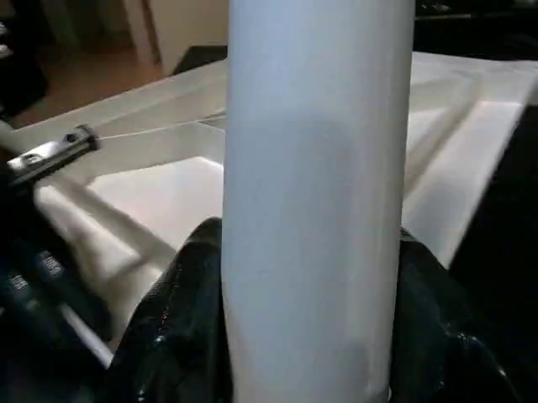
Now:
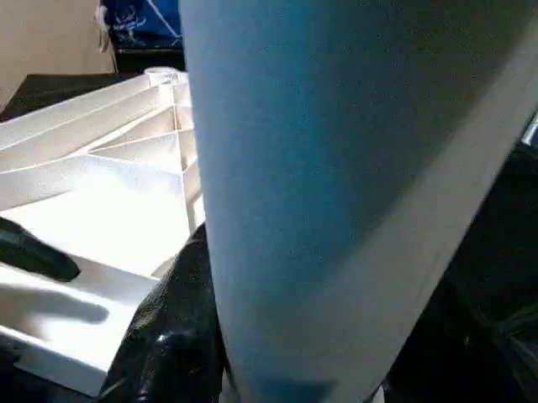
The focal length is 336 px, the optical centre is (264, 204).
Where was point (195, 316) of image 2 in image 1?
on the gripper
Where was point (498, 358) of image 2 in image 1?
on the gripper
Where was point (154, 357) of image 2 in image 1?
on the gripper
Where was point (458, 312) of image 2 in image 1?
on the gripper
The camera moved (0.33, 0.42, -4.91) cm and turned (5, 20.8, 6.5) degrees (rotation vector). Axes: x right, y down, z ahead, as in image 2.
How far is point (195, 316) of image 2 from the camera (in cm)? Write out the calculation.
Match in image 1: it moves with the camera, so can't triangulate
Depth by eye ≈ 6.9 cm
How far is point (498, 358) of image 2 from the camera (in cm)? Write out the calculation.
Match in image 1: it moves with the camera, so can't triangulate
Depth by eye ≈ 6.1 cm
